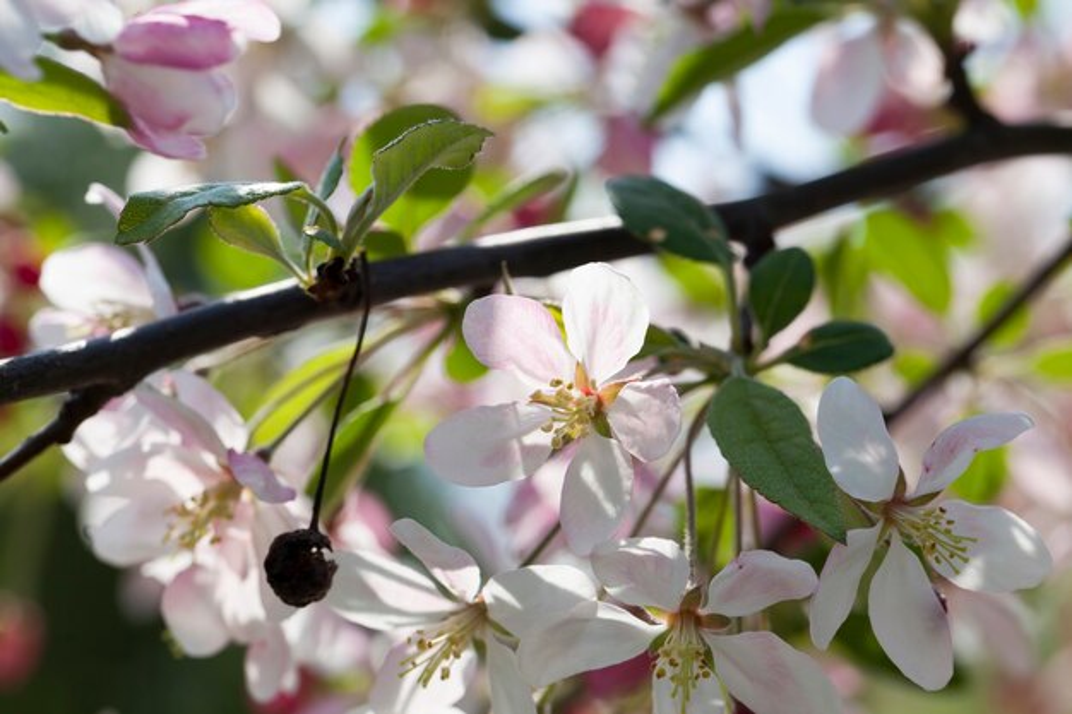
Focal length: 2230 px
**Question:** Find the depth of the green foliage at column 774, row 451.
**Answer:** 0.289 metres

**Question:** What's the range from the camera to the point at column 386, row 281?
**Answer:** 0.332 metres

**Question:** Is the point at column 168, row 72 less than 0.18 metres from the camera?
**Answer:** no

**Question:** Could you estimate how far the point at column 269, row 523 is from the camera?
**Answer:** 0.335 metres

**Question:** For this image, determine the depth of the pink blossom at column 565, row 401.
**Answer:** 0.309 metres

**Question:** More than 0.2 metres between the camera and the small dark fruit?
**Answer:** yes

